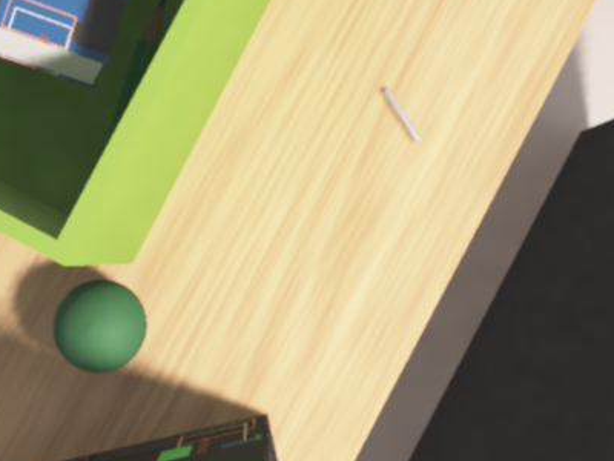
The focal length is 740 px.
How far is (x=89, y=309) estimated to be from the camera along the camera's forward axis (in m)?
0.426

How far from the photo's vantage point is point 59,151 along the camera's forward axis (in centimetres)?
47.9

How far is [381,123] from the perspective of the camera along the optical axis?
1.627 ft

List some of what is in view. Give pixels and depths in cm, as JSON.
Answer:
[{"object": "ball", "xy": [100, 326], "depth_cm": 42.4}]

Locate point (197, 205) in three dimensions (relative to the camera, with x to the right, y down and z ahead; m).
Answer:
(-0.072, -0.017, 0.486)

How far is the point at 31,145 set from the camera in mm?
478

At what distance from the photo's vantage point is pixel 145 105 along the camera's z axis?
1.041ft

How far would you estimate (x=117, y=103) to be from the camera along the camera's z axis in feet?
1.545

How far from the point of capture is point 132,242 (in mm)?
442

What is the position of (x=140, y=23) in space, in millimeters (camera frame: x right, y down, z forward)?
(-111, -138, 485)

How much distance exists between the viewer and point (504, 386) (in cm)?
107.0
